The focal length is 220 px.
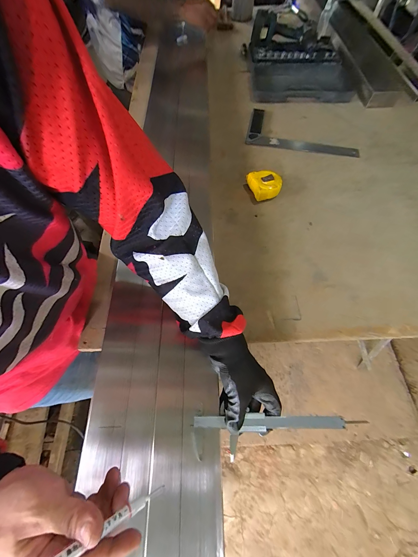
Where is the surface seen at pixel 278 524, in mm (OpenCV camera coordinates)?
(291, 1040, 947)

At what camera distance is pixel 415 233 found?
0.559 metres

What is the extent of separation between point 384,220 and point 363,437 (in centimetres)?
97.8

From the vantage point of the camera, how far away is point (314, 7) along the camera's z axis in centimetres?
104.4

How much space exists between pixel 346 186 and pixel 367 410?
100.3 cm

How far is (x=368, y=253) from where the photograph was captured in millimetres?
532

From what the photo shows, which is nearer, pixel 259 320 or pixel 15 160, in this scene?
pixel 15 160

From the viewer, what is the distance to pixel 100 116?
0.184m

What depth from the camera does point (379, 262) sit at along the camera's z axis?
20.54 inches

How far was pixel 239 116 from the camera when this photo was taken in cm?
74.5

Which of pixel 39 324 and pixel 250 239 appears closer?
pixel 39 324

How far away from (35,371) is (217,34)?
147.4 centimetres

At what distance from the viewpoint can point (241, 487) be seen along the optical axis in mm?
984

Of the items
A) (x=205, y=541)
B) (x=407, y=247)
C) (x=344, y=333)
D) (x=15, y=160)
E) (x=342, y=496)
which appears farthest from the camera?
(x=342, y=496)

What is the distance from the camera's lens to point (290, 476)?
3.251 feet

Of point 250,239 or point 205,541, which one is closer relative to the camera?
point 205,541

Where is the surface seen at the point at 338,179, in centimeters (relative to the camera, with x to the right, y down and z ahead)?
(36.6, -28.0, 63.5)

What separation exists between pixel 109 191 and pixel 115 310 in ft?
1.463

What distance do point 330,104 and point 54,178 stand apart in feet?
3.313

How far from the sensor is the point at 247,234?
0.559 m

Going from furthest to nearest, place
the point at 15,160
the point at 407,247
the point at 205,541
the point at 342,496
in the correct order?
the point at 342,496
the point at 407,247
the point at 205,541
the point at 15,160

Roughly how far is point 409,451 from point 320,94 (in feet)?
5.046

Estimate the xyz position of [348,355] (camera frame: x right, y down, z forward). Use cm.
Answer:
(70.9, 39.4, 114.2)
